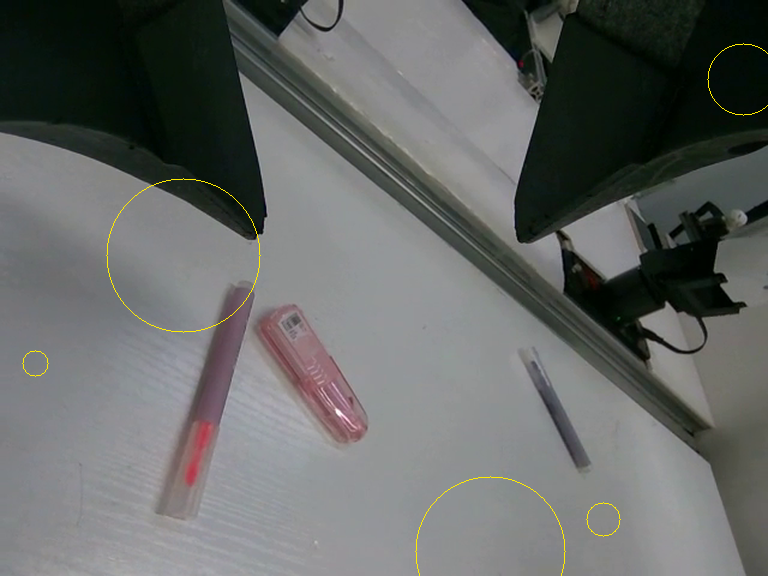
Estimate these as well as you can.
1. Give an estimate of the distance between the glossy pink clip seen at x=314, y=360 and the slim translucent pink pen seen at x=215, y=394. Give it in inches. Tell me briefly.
Around 2.3 inches.
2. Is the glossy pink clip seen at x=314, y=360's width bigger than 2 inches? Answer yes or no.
No
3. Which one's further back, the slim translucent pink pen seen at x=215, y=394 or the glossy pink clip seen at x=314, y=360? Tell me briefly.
I think the glossy pink clip.
